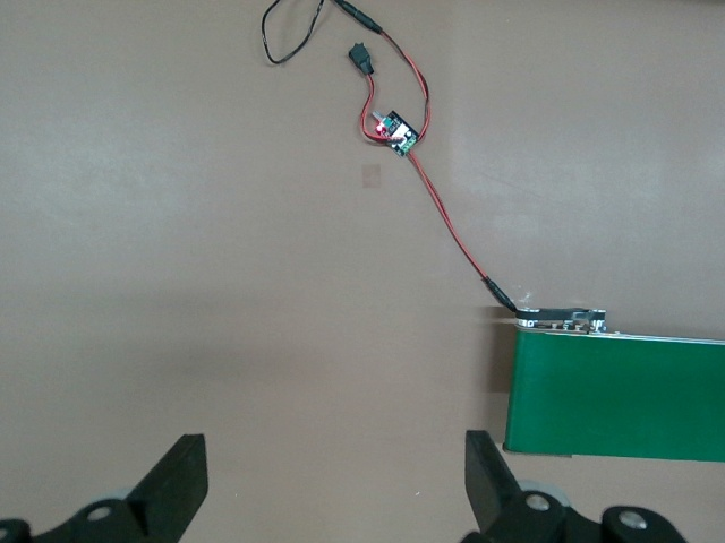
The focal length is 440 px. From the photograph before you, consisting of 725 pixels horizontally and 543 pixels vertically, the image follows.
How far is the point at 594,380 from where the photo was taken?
523 millimetres

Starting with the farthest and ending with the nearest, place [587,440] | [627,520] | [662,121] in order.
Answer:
[662,121]
[587,440]
[627,520]

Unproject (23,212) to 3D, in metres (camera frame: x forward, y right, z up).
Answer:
(0.561, -0.442, 0.083)

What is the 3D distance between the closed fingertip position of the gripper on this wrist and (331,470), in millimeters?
484

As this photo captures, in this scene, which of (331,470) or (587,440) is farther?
(331,470)

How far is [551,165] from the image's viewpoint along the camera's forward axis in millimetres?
568

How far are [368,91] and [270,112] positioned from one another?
128 millimetres

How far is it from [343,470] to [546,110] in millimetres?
550

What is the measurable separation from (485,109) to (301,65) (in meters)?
0.240

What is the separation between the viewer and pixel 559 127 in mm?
564

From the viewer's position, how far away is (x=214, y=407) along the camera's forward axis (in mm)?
590

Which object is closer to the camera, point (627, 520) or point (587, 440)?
point (627, 520)

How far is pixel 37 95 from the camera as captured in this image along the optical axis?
548 millimetres

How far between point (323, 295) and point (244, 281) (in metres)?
0.106

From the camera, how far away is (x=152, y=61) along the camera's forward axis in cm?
54.7

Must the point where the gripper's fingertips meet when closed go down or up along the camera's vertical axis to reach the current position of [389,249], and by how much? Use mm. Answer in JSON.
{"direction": "up", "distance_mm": 98}

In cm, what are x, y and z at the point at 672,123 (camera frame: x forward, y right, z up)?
(56.6, 39.8, 19.9)

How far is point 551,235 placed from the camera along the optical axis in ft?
1.892

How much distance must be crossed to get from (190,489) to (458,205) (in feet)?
1.623

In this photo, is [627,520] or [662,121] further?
[662,121]

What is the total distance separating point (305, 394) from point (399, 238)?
24.4 cm

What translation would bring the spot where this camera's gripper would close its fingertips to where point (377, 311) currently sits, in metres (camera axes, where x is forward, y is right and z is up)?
(0.418, 0.026, 0.016)

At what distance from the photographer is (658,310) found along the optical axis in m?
0.589

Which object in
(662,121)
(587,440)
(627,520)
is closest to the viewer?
(627,520)

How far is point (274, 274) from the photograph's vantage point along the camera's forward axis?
0.575 m

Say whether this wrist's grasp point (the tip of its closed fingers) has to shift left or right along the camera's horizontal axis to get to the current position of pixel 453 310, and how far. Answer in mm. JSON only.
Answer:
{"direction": "right", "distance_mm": 127}

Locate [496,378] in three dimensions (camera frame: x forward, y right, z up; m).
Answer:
(0.594, 0.177, -0.138)
